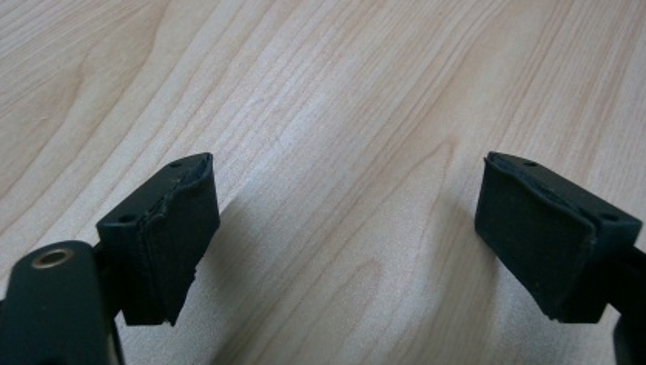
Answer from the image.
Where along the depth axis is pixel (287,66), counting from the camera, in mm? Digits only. 126
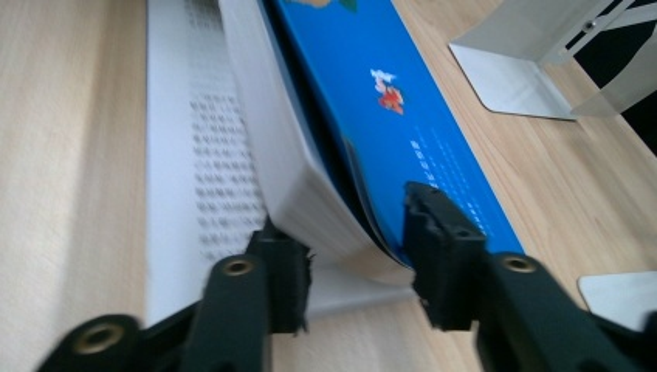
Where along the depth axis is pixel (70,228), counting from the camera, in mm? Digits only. 127
